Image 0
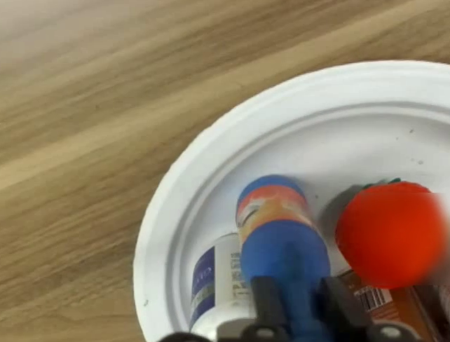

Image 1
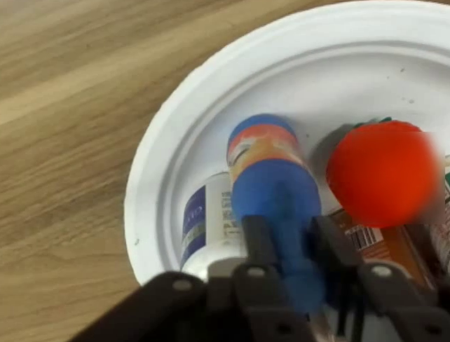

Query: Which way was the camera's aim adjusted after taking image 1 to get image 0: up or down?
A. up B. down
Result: A
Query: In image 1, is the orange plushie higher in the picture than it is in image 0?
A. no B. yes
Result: B
